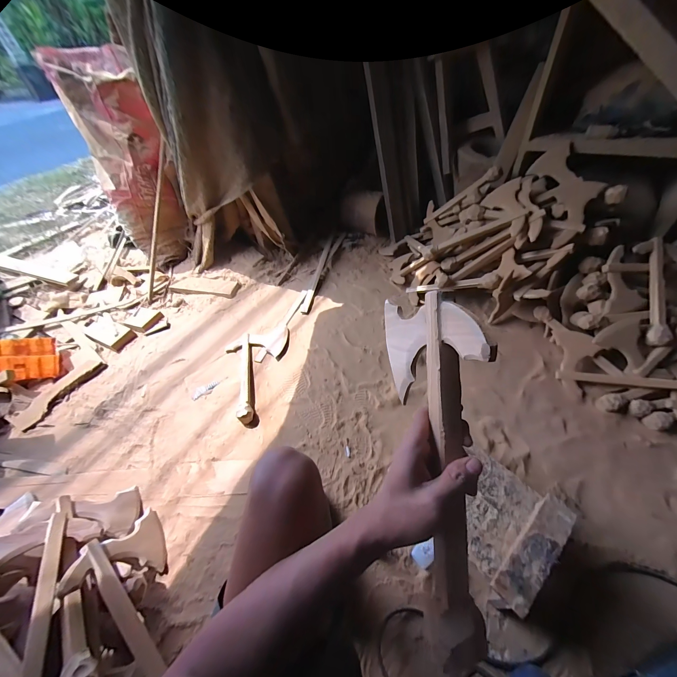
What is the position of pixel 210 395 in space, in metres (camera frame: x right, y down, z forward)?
(-0.443, 0.197, 1.009)

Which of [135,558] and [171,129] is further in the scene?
[171,129]

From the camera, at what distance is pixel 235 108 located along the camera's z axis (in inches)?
40.88

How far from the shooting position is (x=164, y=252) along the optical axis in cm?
144.0

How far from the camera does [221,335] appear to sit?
1.18 meters

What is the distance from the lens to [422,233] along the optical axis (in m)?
1.46

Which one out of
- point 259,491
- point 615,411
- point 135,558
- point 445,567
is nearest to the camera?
point 445,567

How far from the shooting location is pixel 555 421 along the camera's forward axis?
3.003ft

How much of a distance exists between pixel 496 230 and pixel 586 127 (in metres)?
0.46

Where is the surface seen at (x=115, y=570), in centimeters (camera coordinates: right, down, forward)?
(-46.6, 48.5, 61.0)

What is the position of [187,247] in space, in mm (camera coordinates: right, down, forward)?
(-789, -473, 1520)

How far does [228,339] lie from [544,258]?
3.999 feet

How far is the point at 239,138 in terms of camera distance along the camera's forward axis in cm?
109.9

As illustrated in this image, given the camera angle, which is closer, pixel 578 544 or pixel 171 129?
pixel 578 544

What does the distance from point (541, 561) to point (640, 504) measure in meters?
0.43

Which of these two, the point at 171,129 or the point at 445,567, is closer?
the point at 445,567

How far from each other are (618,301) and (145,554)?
1.54 metres

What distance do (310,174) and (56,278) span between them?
1485 mm

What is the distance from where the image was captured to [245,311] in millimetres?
1268

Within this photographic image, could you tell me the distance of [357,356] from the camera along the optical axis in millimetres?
1086

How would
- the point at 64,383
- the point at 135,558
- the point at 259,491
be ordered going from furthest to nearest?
the point at 64,383 > the point at 135,558 > the point at 259,491

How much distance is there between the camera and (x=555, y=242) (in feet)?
3.32

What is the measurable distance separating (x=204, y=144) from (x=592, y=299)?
4.962 ft
